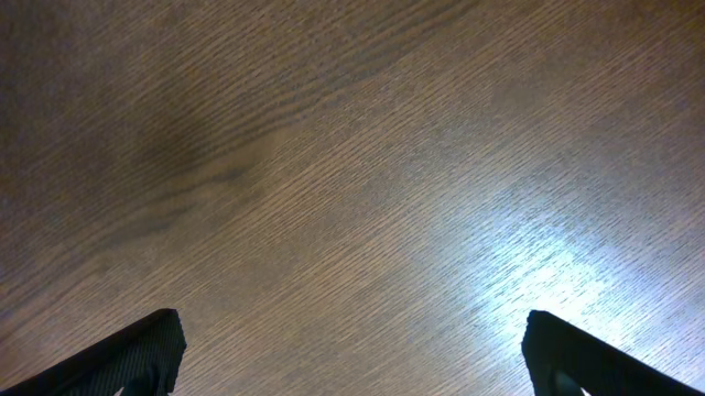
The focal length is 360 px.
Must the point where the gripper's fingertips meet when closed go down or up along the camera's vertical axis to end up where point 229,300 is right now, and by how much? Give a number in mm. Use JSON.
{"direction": "down", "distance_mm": 27}

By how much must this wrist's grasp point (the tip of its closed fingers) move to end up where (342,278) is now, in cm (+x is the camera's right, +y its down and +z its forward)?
(-0.4, 1.4, 11.8)

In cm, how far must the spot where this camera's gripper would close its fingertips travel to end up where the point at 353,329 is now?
12.9

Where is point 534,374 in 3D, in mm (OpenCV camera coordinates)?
(47, 45, 89)

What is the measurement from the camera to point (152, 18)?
195 millimetres

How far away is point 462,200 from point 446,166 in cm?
2.3

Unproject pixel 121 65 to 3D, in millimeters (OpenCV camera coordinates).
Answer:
(-126, -73, 196)

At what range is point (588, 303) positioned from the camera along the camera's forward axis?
22.4cm

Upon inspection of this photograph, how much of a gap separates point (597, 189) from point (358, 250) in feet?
0.498

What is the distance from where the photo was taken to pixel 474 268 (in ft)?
0.712

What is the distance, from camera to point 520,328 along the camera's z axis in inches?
8.74

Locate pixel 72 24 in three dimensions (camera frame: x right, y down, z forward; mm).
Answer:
(-151, -94, 193)

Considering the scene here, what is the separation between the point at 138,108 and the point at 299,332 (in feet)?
0.520

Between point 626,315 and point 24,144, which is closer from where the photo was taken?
point 24,144

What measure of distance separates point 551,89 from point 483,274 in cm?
11.8

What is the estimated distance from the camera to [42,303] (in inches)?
8.00

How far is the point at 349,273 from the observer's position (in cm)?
21.3

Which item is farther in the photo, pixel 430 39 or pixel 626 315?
pixel 626 315

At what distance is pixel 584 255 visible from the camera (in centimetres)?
22.1

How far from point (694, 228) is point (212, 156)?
300mm

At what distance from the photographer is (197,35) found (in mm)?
197

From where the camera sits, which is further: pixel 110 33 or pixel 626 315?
pixel 626 315

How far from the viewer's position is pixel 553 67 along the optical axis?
0.211 meters

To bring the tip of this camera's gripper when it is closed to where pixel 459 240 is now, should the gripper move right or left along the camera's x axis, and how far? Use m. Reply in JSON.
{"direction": "right", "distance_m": 0.067}

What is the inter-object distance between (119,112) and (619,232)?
0.306 meters
